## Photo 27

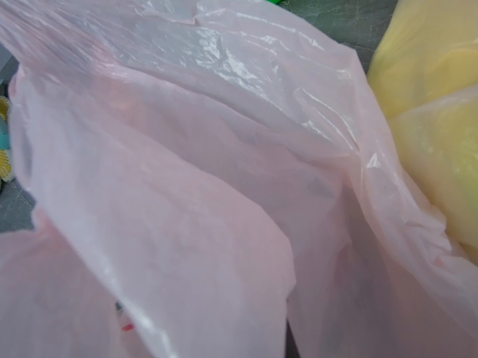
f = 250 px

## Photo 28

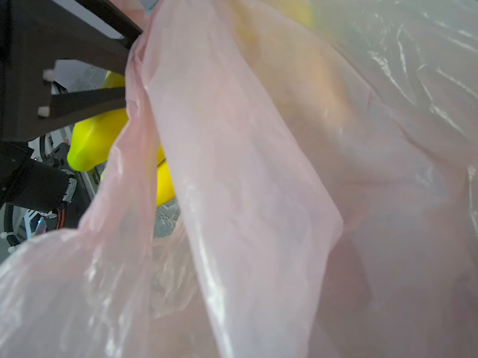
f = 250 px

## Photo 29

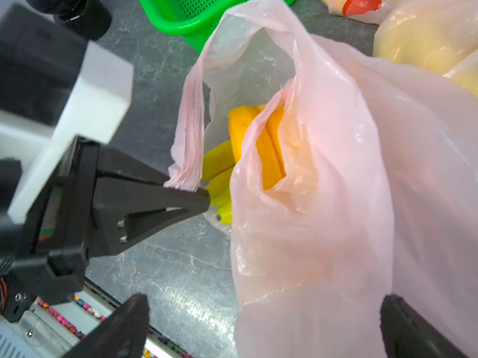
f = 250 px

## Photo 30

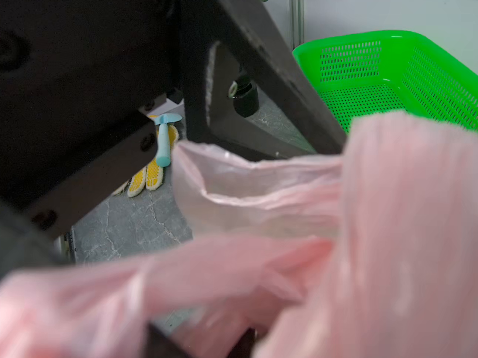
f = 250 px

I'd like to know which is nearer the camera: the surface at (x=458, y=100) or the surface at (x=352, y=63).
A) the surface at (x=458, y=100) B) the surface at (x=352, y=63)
A
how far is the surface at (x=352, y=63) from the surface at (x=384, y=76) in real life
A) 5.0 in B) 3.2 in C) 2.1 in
B
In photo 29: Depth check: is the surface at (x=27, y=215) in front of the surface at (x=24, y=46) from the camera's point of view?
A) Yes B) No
B
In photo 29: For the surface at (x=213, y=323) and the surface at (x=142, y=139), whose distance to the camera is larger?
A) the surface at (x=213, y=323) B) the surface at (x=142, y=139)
B
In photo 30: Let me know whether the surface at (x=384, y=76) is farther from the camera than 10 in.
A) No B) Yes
B
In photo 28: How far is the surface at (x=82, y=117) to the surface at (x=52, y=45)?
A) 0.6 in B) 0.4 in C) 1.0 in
C
